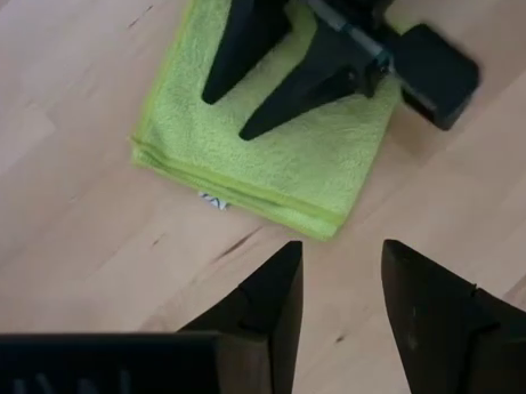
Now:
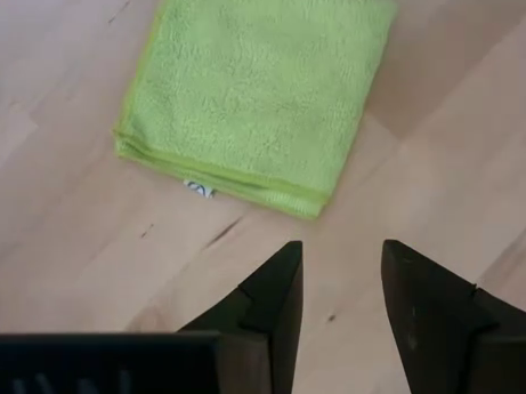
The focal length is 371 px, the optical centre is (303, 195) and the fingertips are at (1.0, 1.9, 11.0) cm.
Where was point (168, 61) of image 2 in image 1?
[190, 69]
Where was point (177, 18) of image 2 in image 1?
[202, 26]
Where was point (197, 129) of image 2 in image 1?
[216, 141]
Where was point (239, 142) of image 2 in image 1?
[256, 157]
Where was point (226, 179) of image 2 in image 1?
[242, 194]
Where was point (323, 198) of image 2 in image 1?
[339, 220]
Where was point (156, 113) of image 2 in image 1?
[175, 122]
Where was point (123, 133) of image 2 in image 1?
[141, 140]
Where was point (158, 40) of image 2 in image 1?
[180, 47]
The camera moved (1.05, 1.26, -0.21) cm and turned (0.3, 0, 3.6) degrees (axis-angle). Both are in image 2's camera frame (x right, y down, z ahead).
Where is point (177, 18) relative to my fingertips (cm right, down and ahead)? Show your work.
In image 1: (202, 26)
Lens distortion: small
Corrected for the turn = (202, 26) rotated by (-0.3, 0, -3.6) degrees = (192, 35)
Shift in y = 35 - 18 = 17 px
Pixels from centre = 35 - 195 = -160 px
Depth = (focal length * move down - pixels from centre * move ahead) / shift = (371 * 1.26 - (-160) * (-0.21)) / 17 = (467.46 - 33.6) / 17 = 433.86 / 17 = 25.5 cm
Right of the camera = (x - centre x) * depth / focal length = (177 - 303) * 25.5 / 371 = -8.7 cm
Down from the camera = (y - centre y) * depth / focal length = (18 - 195) * 25.5 / 371 = -12.2 cm
From the fingertips = (right, down, depth) - fingertips = (-8.7, -12.2, 25.5) - (1.0, 1.9, 11.0) = (-9.7, -14.1, 14.5) cm
Is that point where the fingertips would close? no
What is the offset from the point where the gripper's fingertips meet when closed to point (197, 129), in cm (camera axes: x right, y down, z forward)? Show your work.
In image 1: (216, 141)
Lens distortion: small
Corrected for the turn = (216, 141) rotated by (-0.3, 0, -3.6) degrees = (213, 149)
Shift in y = 149 - 129 = 20 px
Pixels from centre = 149 - 195 = -46 px
Depth = (focal length * move down - pixels from centre * move ahead) / shift = (371 * 1.26 - (-46) * (-0.21)) / 20 = (467.46 - 9.66) / 20 = 457.8 / 20 = 22.9 cm
Right of the camera = (x - centre x) * depth / focal length = (197 - 303) * 22.9 / 371 = -6.5 cm
Down from the camera = (y - centre y) * depth / focal length = (129 - 195) * 22.9 / 371 = -4.1 cm
From the fingertips = (right, down, depth) - fingertips = (-6.5, -4.1, 22.9) - (1.0, 1.9, 11.0) = (-7.5, -6.0, 11.9) cm
Is that point where the fingertips would close? no
